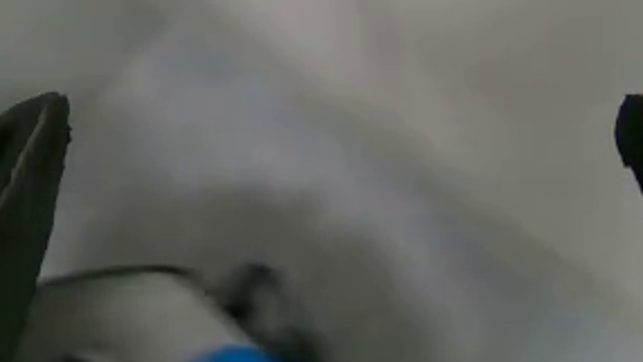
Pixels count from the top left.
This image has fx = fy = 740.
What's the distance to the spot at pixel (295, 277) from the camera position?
Around 82.0 cm
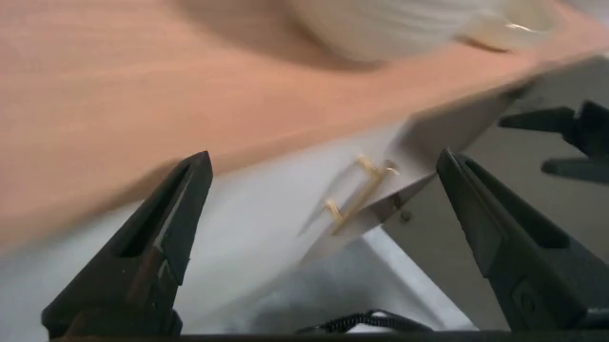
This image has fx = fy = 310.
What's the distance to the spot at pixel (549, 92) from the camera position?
Around 50.7 cm
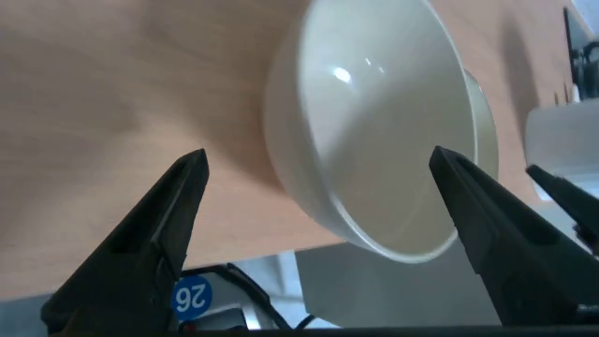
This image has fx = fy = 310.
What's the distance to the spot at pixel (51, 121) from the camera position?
Around 12.6 cm
